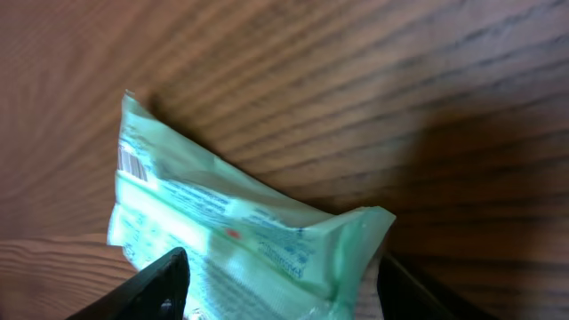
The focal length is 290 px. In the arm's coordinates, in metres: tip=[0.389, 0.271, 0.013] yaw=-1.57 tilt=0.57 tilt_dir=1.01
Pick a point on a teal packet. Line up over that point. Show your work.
Teal packet: pixel (279, 253)
Where the gripper would land: (285, 261)
Offset right in the picture ≈ -0.003 m
Offset up in the picture ≈ 0.002 m
Picture right, in the arm's axes = (cos(yaw), sin(yaw)) = (cos(-1.57), sin(-1.57)) = (0.001, -1.000)
Picture up, in the arm's axes = (-sin(yaw), cos(yaw)) = (1.000, 0.001)
Move = offset right × picture right + offset up × picture up = -0.003 × (0.001, -1.000) + 0.002 × (1.000, 0.001) = (0.002, 0.003) m
New position = tip + move = (0.389, 0.271) + (0.002, 0.003) = (0.391, 0.274) m
Distance to move = √(0.002² + 0.003²) = 0.004 m
Lined up to begin with (within 0.02 m)? 0.004 < 0.02, so yes
